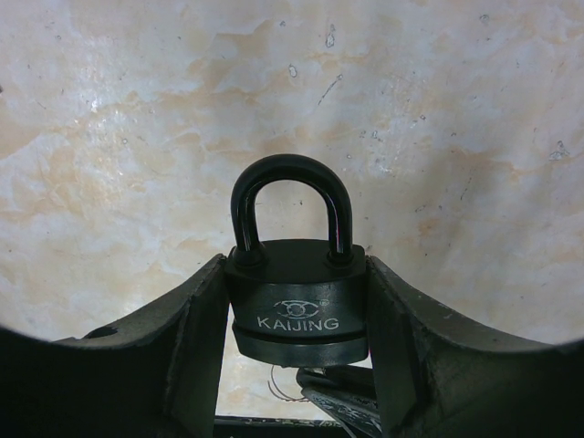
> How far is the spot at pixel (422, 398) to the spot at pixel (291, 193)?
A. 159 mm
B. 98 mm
A
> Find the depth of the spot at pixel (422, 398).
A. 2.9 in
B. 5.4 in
A
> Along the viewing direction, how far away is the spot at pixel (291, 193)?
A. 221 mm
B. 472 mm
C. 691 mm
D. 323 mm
A
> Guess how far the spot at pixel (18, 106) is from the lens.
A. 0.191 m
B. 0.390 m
A
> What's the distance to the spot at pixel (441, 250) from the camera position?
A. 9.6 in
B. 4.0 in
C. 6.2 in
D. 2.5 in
A
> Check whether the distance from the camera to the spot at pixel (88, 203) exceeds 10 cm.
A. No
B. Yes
B
